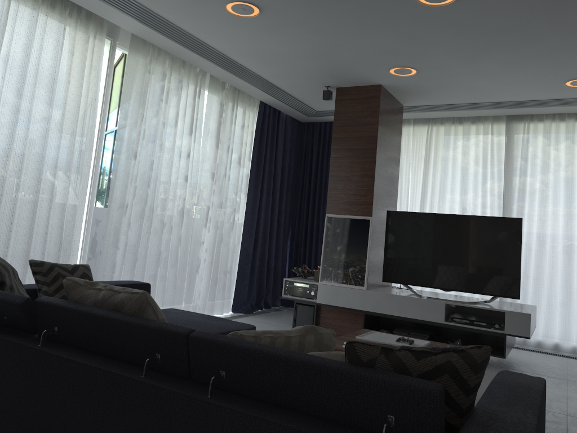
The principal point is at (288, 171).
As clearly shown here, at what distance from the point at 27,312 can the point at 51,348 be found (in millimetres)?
227

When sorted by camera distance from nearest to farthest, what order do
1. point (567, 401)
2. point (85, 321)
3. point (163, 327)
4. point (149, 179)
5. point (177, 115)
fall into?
point (163, 327) < point (85, 321) < point (567, 401) < point (149, 179) < point (177, 115)

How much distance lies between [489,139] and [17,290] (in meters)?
5.17

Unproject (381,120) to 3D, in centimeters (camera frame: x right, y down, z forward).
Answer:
(94, -52, 506)

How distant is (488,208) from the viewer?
5808 mm

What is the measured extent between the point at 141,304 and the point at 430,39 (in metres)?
3.01

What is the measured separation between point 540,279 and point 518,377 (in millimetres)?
3996

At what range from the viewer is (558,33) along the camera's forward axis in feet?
11.7

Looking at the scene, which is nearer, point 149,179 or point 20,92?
point 20,92

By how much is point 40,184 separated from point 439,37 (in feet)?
10.4

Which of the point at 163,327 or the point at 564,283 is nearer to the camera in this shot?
the point at 163,327

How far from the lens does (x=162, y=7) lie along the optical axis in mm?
3721

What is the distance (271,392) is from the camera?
1.49 meters

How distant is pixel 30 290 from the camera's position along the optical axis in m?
2.94

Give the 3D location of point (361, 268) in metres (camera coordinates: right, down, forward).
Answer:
(0.71, 0.93, 4.81)

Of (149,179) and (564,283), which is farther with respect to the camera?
(564,283)

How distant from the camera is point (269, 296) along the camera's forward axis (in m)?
6.35

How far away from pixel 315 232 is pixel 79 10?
398 centimetres

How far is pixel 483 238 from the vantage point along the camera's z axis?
4493mm

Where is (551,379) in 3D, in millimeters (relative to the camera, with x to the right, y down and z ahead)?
(2114, 1669, 4002)

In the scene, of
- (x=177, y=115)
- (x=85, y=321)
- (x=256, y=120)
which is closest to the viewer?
(x=85, y=321)

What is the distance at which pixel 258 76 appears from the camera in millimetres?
5152

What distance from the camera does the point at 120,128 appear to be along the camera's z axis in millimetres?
4272
